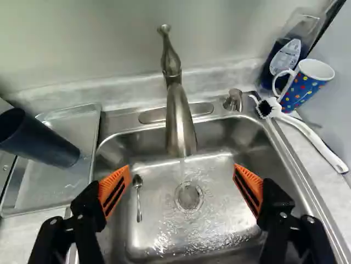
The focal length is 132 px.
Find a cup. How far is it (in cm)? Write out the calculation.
Location: (41, 139)
Edge pixels: (32, 159), (44, 124)
Size in pixels = √((44 - 32)² + (159 - 124)²) = 37 px
True size ≈ 8.4 cm
Depth = focal length · true size / size in pixels = 132 · 8.4 / 37 = 30.0 cm
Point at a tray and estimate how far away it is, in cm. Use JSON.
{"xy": [44, 186], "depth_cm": 34.3}
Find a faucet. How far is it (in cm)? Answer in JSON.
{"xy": [179, 121], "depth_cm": 19.4}
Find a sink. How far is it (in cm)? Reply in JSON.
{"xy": [153, 217], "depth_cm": 49.1}
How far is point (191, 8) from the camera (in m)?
0.308
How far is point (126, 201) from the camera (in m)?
0.497
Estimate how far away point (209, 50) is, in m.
0.403
